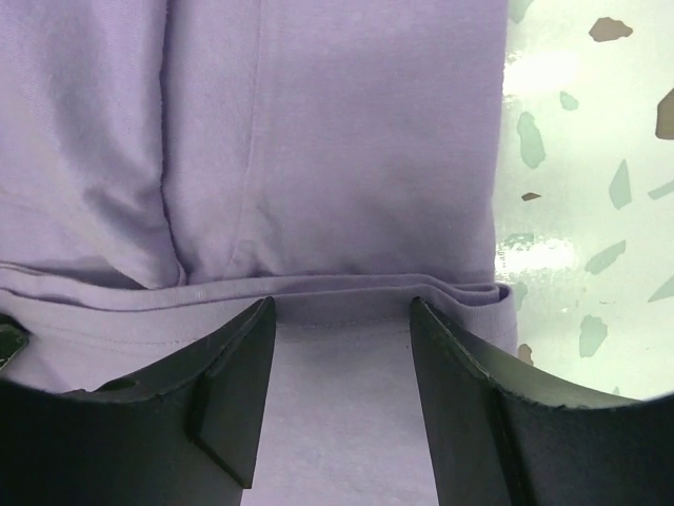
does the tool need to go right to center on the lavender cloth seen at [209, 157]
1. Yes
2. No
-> 2.
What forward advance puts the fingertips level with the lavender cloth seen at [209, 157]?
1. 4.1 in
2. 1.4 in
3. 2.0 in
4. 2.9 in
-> 2.
